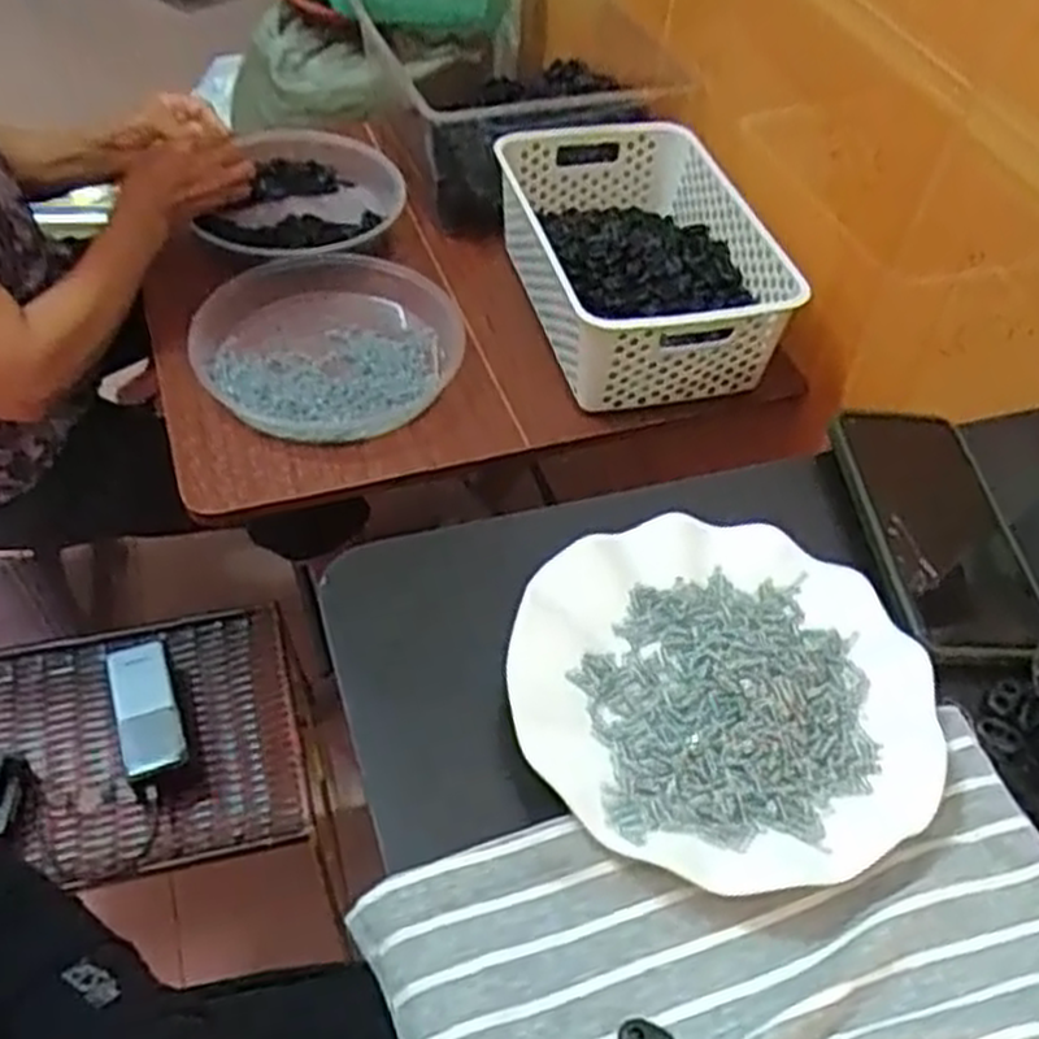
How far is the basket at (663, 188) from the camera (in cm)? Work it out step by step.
Edges: (513, 267), (798, 267)
Physical size ~ 27.0 cm
Size in the image = 798 - 513 = 285 px
Focal length ~ 1000 px
Distance = focal length * physical size / size in the image = 1000 * 27.0 / 285 = 94.7 cm
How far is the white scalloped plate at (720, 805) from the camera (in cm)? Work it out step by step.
Edges: (506, 697), (937, 697)
Physical size ~ 19.1 cm
Size in the image = 937 - 506 = 431 px
Distance = focal length * physical size / size in the image = 1000 * 19.1 / 431 = 44.3 cm
